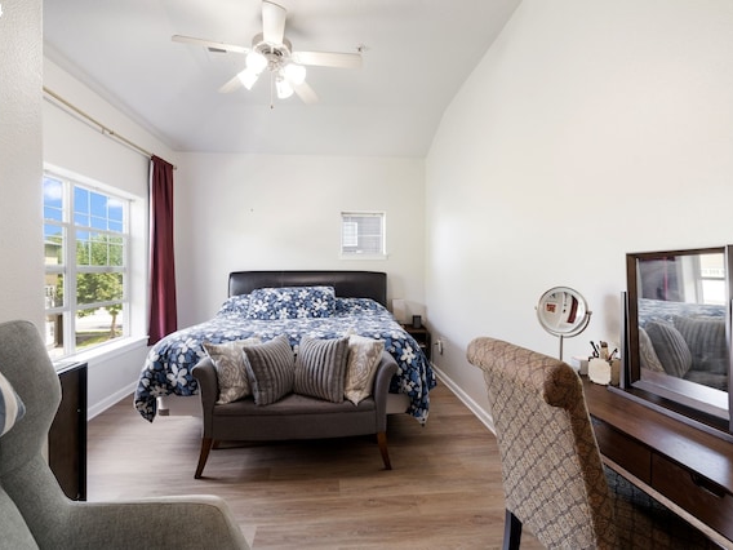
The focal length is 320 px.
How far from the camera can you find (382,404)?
2008 mm

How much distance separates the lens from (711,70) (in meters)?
1.12

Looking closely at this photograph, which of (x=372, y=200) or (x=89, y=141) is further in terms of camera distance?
(x=372, y=200)

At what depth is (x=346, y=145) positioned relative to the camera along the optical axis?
3.97 m

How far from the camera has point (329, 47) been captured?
2.49m

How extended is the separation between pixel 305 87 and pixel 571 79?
1.73 metres

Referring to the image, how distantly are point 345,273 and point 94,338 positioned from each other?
8.77 ft

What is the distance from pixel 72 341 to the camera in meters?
2.68

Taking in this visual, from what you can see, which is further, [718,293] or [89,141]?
[89,141]

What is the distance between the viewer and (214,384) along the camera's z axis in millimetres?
1903

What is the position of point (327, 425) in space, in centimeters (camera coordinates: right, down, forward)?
(-25, 94, 197)

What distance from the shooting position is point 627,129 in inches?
56.8

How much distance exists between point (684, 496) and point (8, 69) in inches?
99.3

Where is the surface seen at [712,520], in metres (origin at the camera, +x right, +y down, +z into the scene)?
(0.78, 0.55, 0.74)

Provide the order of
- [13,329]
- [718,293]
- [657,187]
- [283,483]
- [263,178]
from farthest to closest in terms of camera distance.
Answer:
1. [263,178]
2. [283,483]
3. [657,187]
4. [718,293]
5. [13,329]

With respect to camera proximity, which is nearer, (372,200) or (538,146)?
(538,146)

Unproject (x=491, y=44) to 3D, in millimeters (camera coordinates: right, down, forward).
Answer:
(979, -1822, 2532)

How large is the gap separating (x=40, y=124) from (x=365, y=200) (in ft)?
10.6

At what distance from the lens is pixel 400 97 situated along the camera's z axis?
10.6 feet

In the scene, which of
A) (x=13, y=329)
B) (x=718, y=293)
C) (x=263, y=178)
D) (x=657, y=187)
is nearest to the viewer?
(x=13, y=329)

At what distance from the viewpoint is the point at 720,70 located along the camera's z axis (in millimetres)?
1099

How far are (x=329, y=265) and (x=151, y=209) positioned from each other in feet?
6.99

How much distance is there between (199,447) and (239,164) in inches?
128
